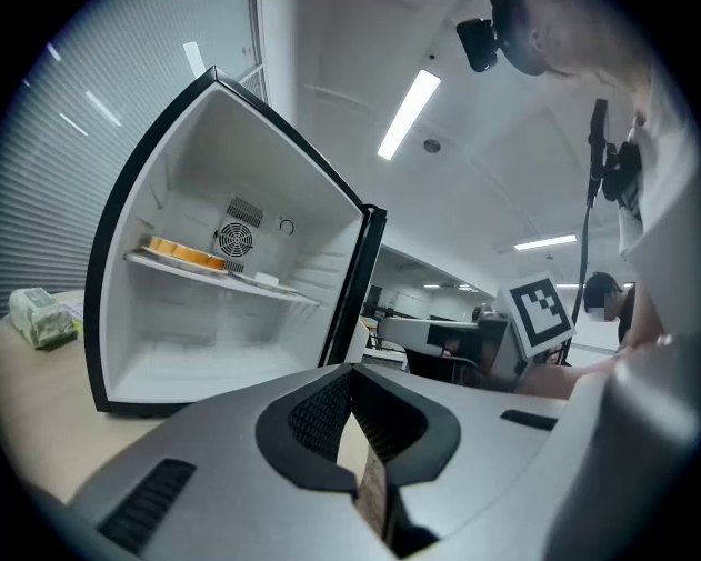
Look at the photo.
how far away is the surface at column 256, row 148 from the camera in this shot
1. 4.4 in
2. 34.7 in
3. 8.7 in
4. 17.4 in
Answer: 3
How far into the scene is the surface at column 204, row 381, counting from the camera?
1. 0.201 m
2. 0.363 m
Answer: 1
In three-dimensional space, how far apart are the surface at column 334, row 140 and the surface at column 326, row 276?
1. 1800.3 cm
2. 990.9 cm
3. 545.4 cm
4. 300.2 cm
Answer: 4
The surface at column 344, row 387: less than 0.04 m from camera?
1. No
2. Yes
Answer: 1
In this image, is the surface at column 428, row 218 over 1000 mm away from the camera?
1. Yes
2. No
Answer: 1
